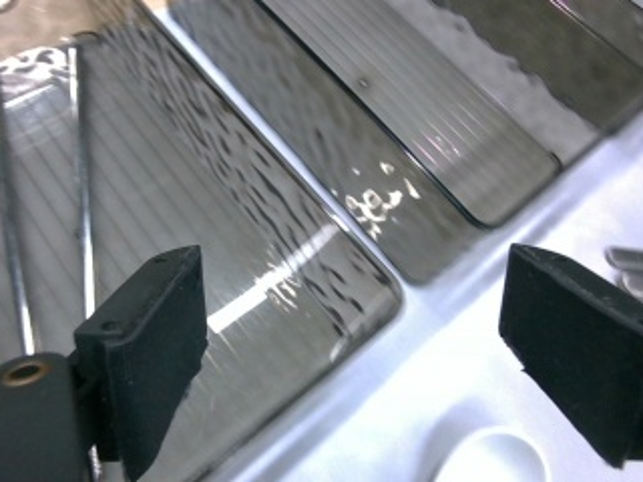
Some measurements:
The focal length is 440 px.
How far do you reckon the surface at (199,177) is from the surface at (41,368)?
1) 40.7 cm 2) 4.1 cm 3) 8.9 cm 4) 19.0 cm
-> 4)
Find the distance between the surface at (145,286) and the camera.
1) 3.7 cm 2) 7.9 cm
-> 2)
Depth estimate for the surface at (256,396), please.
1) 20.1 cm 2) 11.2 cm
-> 1)
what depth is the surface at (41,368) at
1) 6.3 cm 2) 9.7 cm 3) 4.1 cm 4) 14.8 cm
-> 1)
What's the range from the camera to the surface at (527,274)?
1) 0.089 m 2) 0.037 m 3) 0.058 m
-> 1)
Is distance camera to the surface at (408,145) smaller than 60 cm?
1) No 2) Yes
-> 2)
